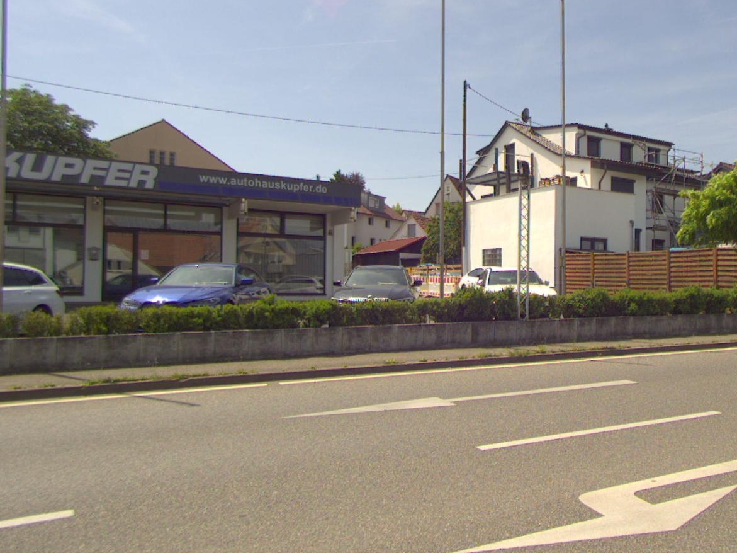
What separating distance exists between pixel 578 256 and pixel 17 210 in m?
19.3

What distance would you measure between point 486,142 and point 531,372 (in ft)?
101

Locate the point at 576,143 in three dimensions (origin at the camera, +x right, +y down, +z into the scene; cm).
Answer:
(1128, -695, 3240)

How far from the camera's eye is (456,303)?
1180 centimetres

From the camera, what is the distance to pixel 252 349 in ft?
32.9

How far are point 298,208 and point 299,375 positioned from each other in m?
15.0

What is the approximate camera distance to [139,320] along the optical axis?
9708 mm

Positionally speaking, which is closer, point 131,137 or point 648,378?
point 648,378

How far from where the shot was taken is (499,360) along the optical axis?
9.78m

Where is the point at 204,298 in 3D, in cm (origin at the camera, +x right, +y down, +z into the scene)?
(-287, 37, 1161)

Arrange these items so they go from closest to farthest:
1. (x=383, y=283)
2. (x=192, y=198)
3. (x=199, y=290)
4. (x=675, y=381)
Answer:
(x=675, y=381), (x=199, y=290), (x=383, y=283), (x=192, y=198)

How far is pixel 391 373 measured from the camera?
8.80 meters

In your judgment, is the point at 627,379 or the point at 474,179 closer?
the point at 627,379

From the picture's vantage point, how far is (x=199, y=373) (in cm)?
846

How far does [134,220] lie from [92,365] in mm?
16603

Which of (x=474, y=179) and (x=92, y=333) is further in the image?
(x=474, y=179)

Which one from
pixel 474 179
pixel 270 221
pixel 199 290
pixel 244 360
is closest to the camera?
pixel 244 360

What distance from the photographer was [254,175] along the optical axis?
19.9 m

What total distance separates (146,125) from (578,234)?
127 ft

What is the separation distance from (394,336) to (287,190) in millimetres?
10622

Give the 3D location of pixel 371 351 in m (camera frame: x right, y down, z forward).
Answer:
(0.07, 1.15, 10.03)

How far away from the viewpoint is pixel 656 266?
2073 cm

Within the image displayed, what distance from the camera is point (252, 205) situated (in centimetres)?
2248
